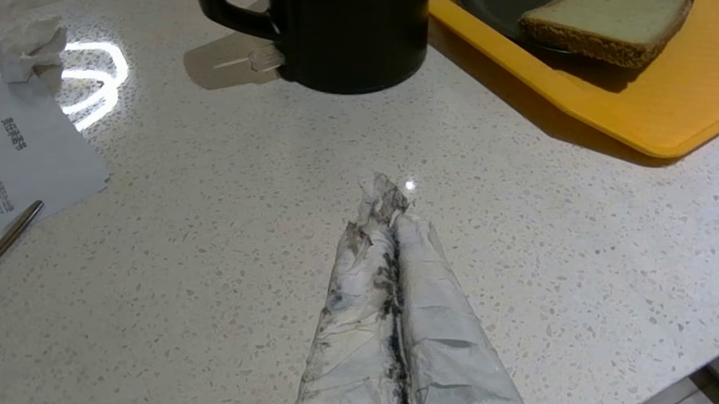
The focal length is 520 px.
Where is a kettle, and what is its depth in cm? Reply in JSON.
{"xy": [348, 23], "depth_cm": 40.3}
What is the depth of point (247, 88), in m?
0.469
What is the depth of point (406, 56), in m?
0.443
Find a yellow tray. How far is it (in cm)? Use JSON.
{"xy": [706, 84], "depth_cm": 43.3}
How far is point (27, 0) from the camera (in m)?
0.620
